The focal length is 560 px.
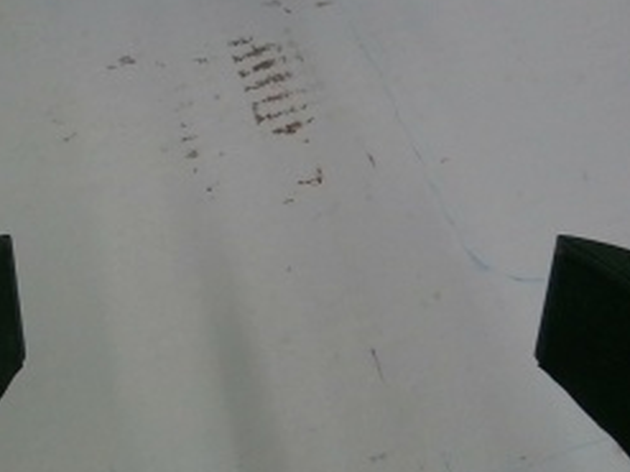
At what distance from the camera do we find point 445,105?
324mm

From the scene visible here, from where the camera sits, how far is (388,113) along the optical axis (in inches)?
12.48

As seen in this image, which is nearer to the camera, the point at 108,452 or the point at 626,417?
the point at 626,417

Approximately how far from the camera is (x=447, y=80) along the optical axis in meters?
0.332

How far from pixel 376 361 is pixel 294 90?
15.4cm

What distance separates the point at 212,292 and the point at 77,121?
0.124m

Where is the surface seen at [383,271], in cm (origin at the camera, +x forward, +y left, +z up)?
(28.0, -3.2, -1.7)

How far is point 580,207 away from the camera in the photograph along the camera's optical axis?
1.017 feet

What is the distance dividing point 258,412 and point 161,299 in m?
0.068

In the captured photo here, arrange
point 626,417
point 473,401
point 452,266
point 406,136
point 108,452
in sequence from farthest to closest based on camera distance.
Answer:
point 406,136 → point 452,266 → point 473,401 → point 108,452 → point 626,417

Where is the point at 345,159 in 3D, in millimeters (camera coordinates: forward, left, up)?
(302, -15, 41)

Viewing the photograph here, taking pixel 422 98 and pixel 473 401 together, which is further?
pixel 422 98

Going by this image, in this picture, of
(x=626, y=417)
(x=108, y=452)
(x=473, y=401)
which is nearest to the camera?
(x=626, y=417)

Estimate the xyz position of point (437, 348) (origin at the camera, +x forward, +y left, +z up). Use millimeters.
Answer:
(268, -55, -52)

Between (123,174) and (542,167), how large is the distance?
0.223 m

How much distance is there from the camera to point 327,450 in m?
0.243

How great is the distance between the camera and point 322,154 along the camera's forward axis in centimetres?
30.1

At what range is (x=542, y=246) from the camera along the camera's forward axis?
298mm

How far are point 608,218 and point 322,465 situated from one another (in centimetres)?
19.3

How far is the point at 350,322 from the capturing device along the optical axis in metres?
0.267

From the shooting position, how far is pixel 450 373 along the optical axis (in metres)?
0.265

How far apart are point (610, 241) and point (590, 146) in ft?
0.184

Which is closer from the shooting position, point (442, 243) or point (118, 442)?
point (118, 442)
